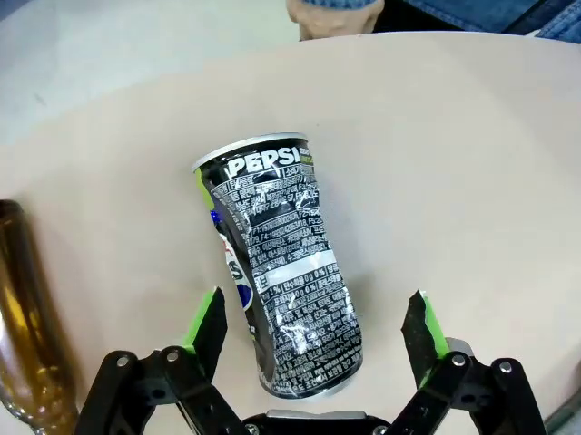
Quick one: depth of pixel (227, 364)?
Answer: That's 171 millimetres.
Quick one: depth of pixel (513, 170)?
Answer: That's 184 millimetres.
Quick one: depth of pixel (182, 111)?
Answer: That's 159 millimetres.
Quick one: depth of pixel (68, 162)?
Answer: That's 153 millimetres.
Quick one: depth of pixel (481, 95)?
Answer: That's 178 millimetres.
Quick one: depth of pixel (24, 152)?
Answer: That's 149 millimetres.
